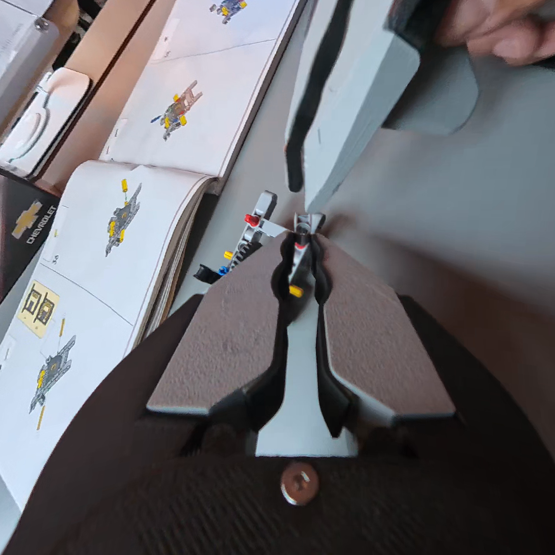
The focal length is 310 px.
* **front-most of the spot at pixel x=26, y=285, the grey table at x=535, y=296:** The grey table at x=535, y=296.
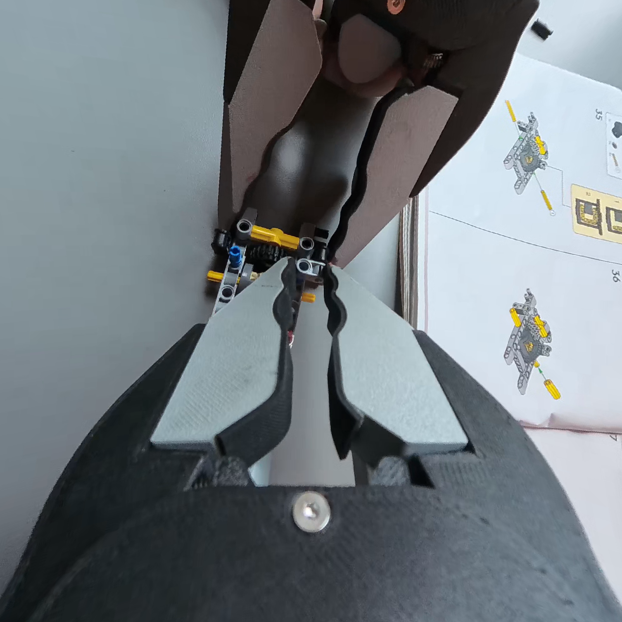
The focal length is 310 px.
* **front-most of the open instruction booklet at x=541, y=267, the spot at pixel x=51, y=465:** The spot at pixel x=51, y=465.
